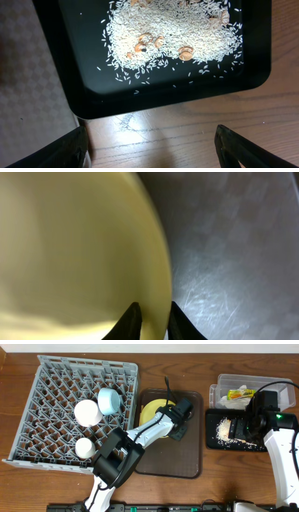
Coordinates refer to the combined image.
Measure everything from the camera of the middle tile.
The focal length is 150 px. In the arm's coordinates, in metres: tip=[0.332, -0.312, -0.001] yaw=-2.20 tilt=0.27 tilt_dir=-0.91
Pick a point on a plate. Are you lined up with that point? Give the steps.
Plate: pixel (70, 242)
Where the gripper would land: (149, 310)
Offset right in the image ≈ -0.044 m
Offset up in the image ≈ 0.042 m
Image right, in the arm's axes = (cos(yaw), sin(yaw)) = (cos(-2.20), sin(-2.20)) = (-0.589, -0.808)
Image up, in the arm's axes = (-sin(yaw), cos(yaw)) = (0.808, -0.589)
Move = offset right × image right + offset up × image up = -0.044 × (-0.589, -0.808) + 0.042 × (0.808, -0.589) = (0.060, 0.011) m
Goal = tip + move = (0.332, -0.312) + (0.060, 0.011) = (0.392, -0.301) m
Distance to move = √(0.060² + 0.011²) = 0.061 m
Lined up (within 0.02 m)? 0.061 ≥ 0.02, so no
